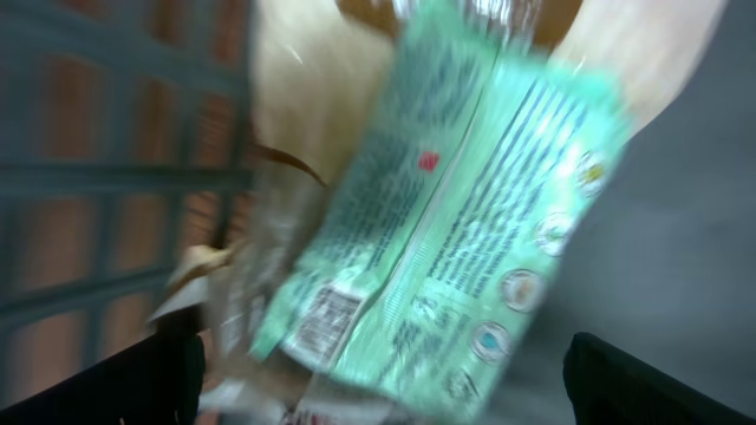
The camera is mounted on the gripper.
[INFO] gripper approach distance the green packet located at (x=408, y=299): 2.0 centimeters
